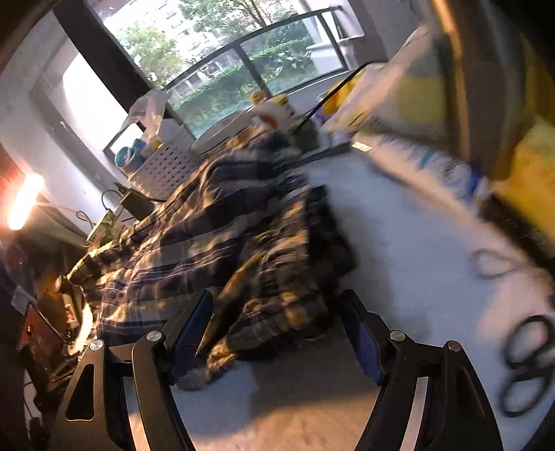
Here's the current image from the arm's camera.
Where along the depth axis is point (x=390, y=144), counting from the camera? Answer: Around 0.140 m.
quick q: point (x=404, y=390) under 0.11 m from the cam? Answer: Yes.
